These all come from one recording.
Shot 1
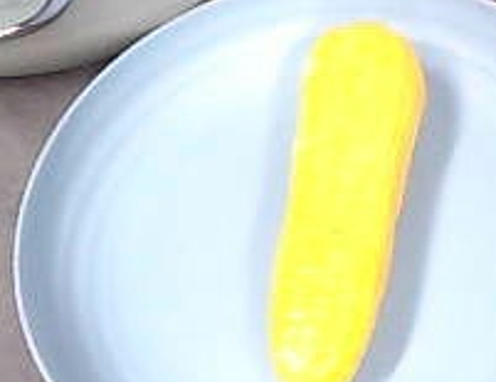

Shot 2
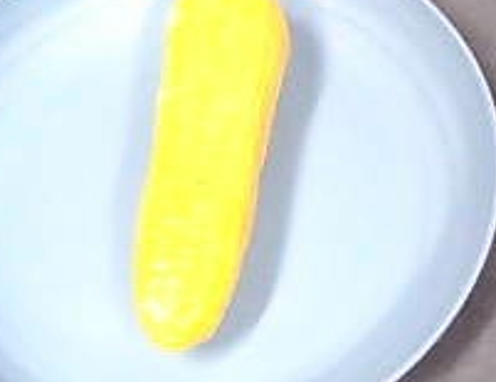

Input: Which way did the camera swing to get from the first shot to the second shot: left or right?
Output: right
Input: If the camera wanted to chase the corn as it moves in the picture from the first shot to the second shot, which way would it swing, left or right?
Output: left
